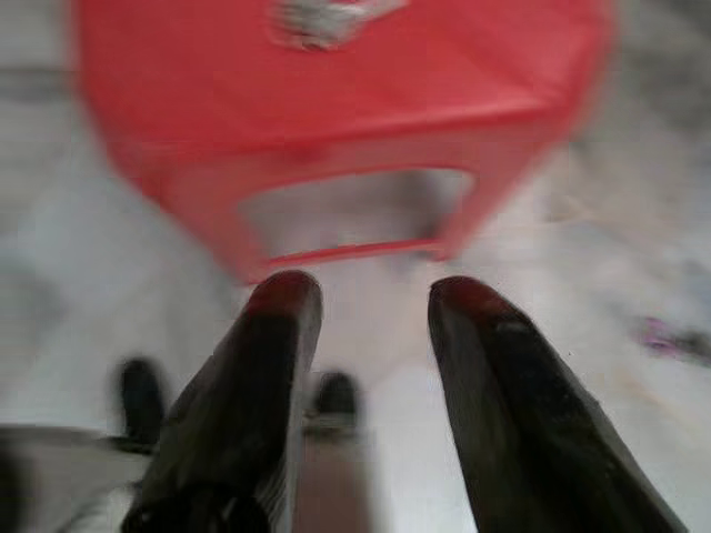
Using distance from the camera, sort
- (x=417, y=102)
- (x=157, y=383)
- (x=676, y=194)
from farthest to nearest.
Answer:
(x=676, y=194) > (x=157, y=383) > (x=417, y=102)

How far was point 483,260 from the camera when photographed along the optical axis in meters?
0.653

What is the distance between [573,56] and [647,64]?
0.820m

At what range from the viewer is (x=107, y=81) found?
223 millimetres

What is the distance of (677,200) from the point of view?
0.749 m

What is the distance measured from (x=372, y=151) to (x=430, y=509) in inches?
22.09

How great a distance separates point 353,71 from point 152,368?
560mm

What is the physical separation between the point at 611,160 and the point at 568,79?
661mm

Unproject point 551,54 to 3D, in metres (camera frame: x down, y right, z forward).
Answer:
(-0.104, 0.100, 0.219)

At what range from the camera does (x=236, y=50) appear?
22.0 cm

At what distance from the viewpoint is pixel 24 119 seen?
2.749 ft

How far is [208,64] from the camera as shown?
220 mm

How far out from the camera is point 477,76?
0.714 feet

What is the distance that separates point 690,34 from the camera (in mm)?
851

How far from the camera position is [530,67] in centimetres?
21.9

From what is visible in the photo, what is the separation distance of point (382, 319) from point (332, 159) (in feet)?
1.408

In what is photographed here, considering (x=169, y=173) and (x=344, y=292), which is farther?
(x=344, y=292)

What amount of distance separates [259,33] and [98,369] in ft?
1.940

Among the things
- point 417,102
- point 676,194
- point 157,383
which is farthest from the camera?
point 676,194

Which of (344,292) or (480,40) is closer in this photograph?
(480,40)

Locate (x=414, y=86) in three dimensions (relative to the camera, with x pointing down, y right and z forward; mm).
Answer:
(-86, 32, 217)

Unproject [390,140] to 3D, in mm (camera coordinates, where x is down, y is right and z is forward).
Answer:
(-63, 21, 228)
